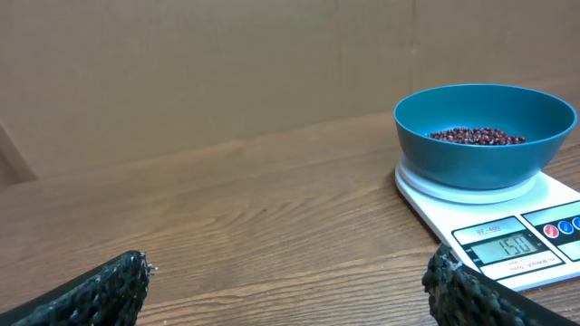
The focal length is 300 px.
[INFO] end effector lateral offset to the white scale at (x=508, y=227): 20.8 cm right.
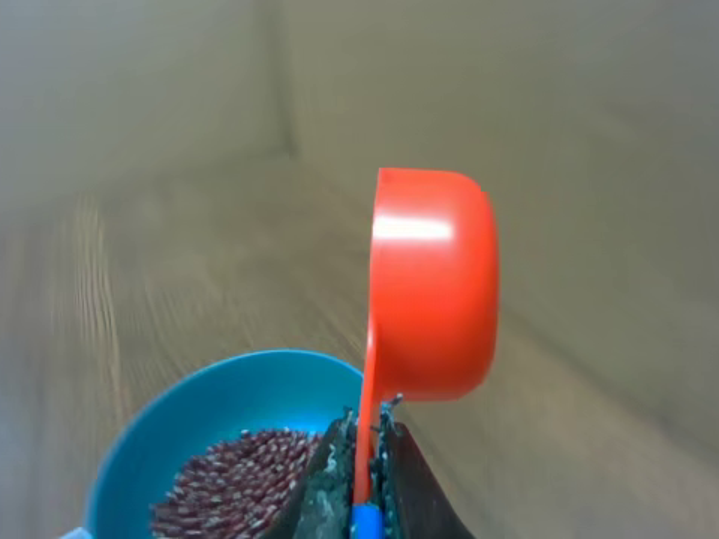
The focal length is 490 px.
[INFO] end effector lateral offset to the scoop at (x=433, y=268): 1.1 cm right.
